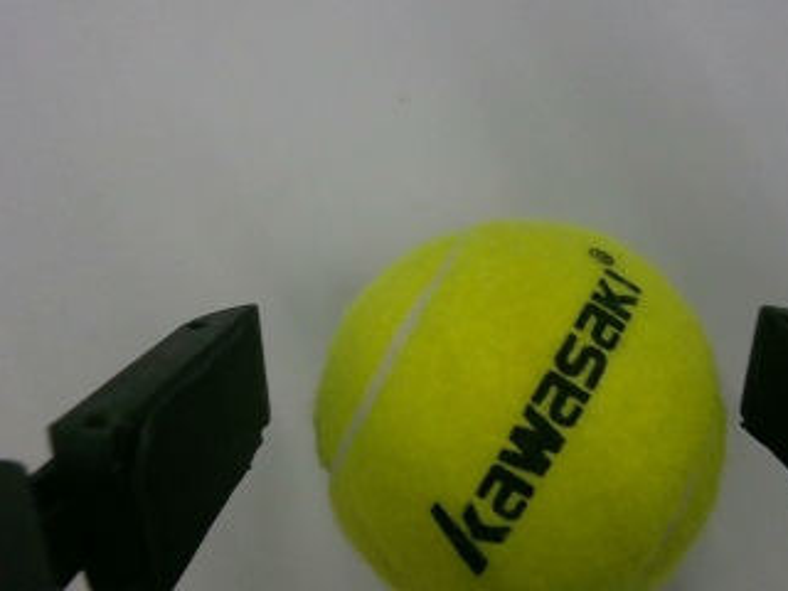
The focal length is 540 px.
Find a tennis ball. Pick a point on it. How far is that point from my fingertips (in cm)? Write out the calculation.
Where the fingertips would meet: pixel (502, 326), depth ≈ 11.2 cm
Tennis ball: pixel (520, 407), depth ≈ 7.5 cm
Forward = object depth - fingertip depth = 7.5 - 11.2 = -3.7 cm
Right of the fingertips ≈ 0.0 cm
Down from the fingertips ≈ 0.9 cm
Distance = √(forward² + right² + down²) = √((-3.7)² + 0.0² + 0.9²) = 3.8 cm
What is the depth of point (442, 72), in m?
0.135
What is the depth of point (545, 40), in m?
0.137
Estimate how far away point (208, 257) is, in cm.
12.9
